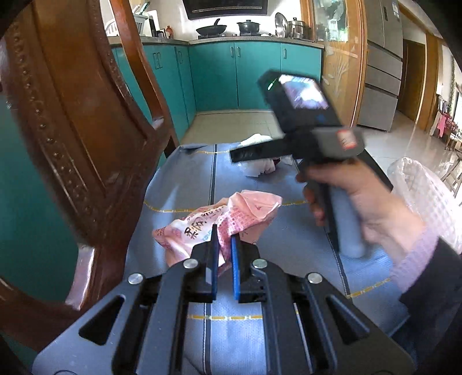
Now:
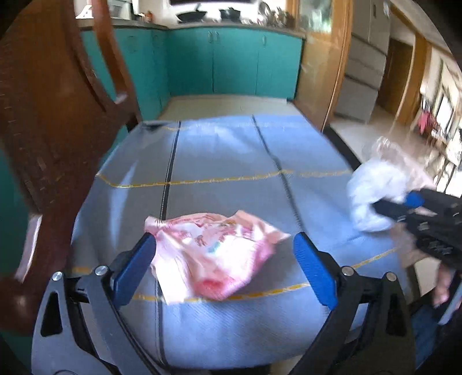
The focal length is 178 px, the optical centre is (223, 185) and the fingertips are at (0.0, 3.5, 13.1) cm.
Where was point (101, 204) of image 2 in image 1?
[146, 230]
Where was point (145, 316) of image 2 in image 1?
[193, 332]
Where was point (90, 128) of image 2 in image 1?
[134, 157]
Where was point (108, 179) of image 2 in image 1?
[151, 204]
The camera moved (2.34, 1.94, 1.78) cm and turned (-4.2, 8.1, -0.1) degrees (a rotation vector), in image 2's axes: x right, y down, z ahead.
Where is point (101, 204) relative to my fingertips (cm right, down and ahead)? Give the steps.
Same point in image 1: (146, 230)
Lens distortion: too large to triangulate
Estimated depth ≈ 20.7 cm
Right of the camera ≈ -17.1 cm
Down from the camera ≈ 2.6 cm
From the fingertips = (right, down, depth) - fingertips = (-17.1, 2.6, 20.7) - (0.0, 3.5, 13.1) = (-17.1, -0.9, 7.6) cm
Would the fingertips close on that exact spot? no
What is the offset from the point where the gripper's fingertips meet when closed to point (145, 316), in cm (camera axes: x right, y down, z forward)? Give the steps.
Same point in image 1: (193, 332)
Lens distortion: too large to triangulate
Estimated depth ≈ 12.4 cm
Right of the camera ≈ -7.5 cm
Down from the camera ≈ 12.5 cm
From the fingertips = (right, down, depth) - fingertips = (-7.5, 12.5, 12.4) - (0.0, 3.5, 13.1) = (-7.5, 9.0, -0.7) cm
Would the fingertips close on that exact spot? no
